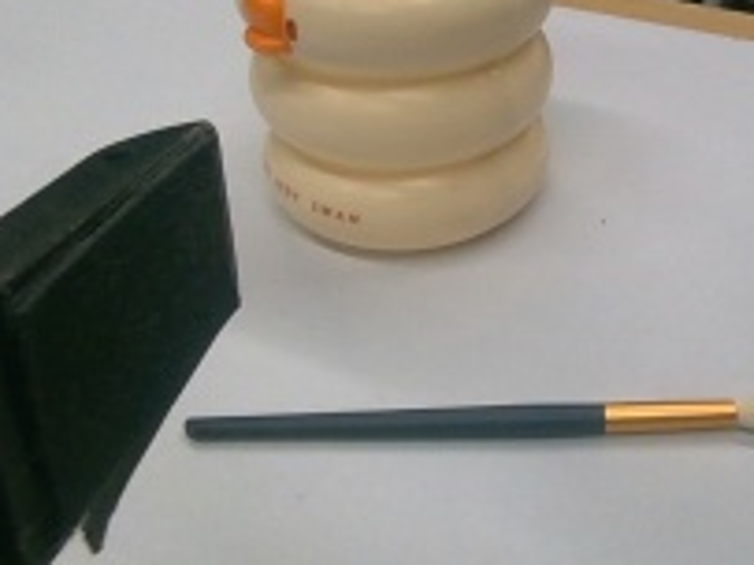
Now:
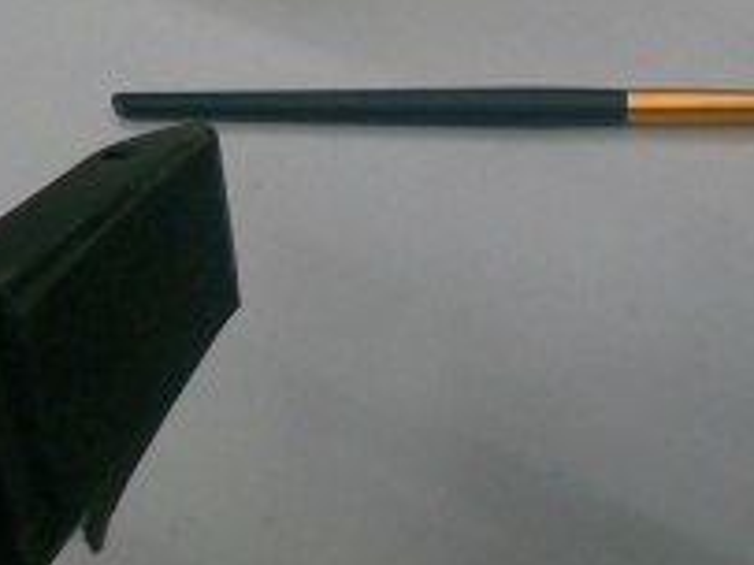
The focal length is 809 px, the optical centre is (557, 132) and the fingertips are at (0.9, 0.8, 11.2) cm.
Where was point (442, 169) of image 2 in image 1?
[454, 479]
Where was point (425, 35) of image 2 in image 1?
[439, 358]
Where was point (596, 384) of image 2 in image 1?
out of view
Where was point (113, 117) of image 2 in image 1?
[184, 439]
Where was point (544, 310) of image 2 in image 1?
out of view
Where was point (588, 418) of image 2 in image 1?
out of view
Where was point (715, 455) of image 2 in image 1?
out of view
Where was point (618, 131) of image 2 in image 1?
[598, 440]
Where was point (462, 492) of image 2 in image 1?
out of view
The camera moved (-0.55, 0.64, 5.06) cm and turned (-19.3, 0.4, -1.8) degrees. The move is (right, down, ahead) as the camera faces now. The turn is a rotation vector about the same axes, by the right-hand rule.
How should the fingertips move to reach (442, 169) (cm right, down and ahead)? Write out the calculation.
Same point in image 1: (454, 479)
Lens distortion: small
Corrected for the turn = (454, 479) rotated by (19.3, -0.4, 1.8) degrees = (451, 184)
Parallax in y = 184 - 169 = 15 px
Pixels from centre = 184 - 132 = 52 px
Depth = (focal length * move down - pixels from centre * move ahead) / parallax = (809 * 0.64 - 52 * 5.06) / 15 = (517.76 - 263.12) / 15 = 254.64 / 15 = 17.0 cm
Right of the camera = (x - centre x) * depth / focal length = (442 - 557) * 17.0 / 809 = -2.4 cm
Down from the camera = (y - centre y) * depth / focal length = (169 - 132) * 17.0 / 809 = 0.8 cm
Offset = (right, down, depth) - fingertips = (-2.4, 0.8, 17.0) - (0.9, 0.8, 11.2) = (-3.3, 0.0, 5.8) cm
If I closed now, would that point be between the fingertips? no
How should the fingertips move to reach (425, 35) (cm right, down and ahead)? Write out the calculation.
Same point in image 1: (439, 358)
Lens distortion: small
Corrected for the turn = (439, 358) rotated by (19.3, -0.4, 1.8) degrees = (435, 76)
Parallax in y = 76 - 35 = 41 px
Pixels from centre = 76 - 132 = -56 px
Depth = (focal length * move down - pixels from centre * move ahead) / parallax = (809 * 0.64 - (-56) * 5.06) / 41 = (517.76 - (-283.36)) / 41 = 801.12 / 41 = 19.5 cm
Right of the camera = (x - centre x) * depth / focal length = (425 - 557) * 19.5 / 809 = -3.2 cm
Down from the camera = (y - centre y) * depth / focal length = (35 - 132) * 19.5 / 809 = -2.3 cm
Offset = (right, down, depth) - fingertips = (-3.2, -2.3, 19.5) - (0.9, 0.8, 11.2) = (-4.1, -3.1, 8.3) cm
If I closed now, would that point be between the fingertips? no
